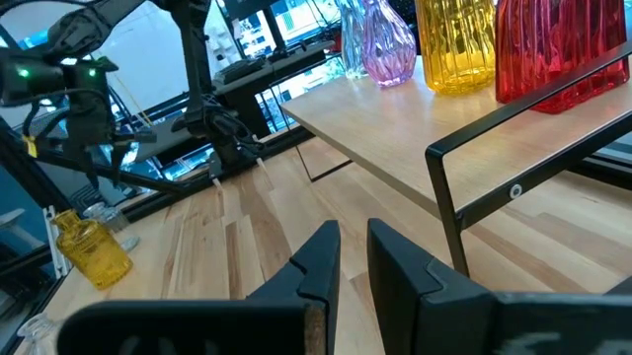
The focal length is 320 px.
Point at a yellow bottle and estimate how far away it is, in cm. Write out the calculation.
Pixel: (89, 246)
Endpoints: (58, 214), (121, 277)
Size in pixels = √((121 − 58)² + (277 − 214)²) = 89 px
Real size ≈ 13.2 cm
Distance = focal length × real size ÷ size in pixels = 320 × 13.2 ÷ 89 = 47.5 cm
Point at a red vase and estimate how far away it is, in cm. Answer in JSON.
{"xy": [556, 34], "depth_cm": 18.7}
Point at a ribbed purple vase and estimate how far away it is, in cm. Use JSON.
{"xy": [389, 49], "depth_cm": 35.1}
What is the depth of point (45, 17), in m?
2.753
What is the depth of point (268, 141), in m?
0.809
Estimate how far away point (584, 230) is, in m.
0.287
